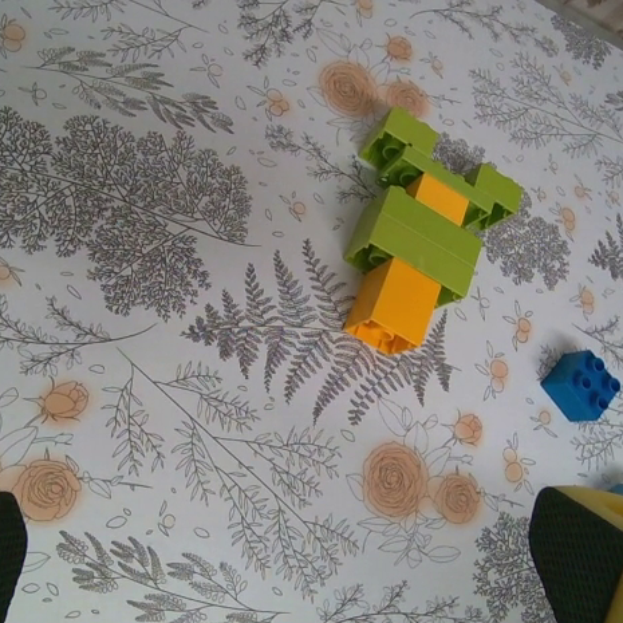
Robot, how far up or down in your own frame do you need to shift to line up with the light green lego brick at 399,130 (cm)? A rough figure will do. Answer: Around 4 cm up, I think.
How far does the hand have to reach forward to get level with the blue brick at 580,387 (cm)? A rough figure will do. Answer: About 19 cm along the axis.
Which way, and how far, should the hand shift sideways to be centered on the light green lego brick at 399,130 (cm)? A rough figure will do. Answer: I'd say 7 cm to the right.
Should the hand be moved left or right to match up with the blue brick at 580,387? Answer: Right.
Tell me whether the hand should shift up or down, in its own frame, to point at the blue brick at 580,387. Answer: Shift down.
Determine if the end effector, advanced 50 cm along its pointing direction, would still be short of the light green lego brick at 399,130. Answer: No.
